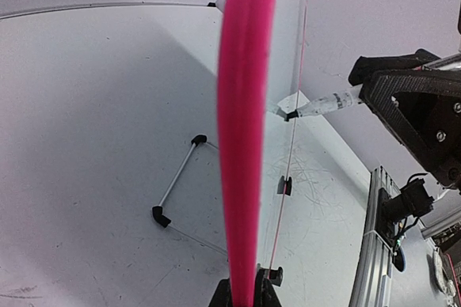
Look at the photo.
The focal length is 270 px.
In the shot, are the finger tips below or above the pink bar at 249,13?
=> below
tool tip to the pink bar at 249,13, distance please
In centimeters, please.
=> 9.2
